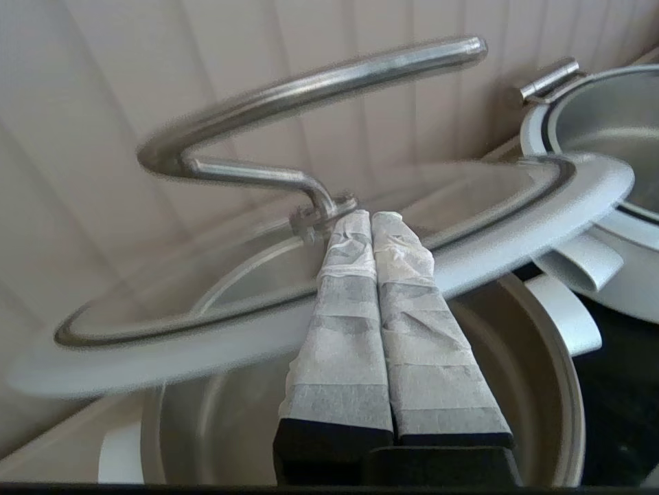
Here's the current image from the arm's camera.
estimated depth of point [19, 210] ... 33.9 cm
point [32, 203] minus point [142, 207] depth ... -5.5 cm
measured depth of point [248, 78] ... 38.3 cm
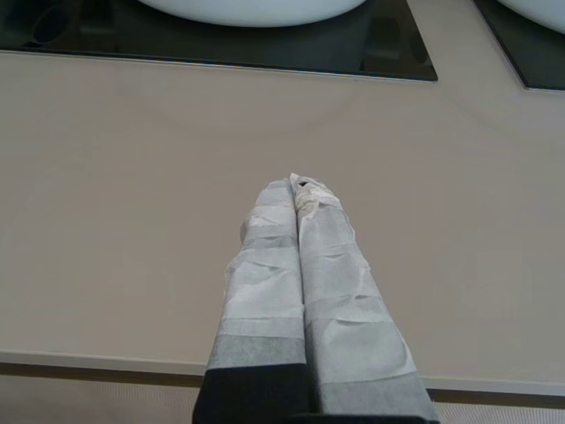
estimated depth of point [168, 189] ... 20.7 cm
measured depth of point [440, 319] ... 17.8 cm
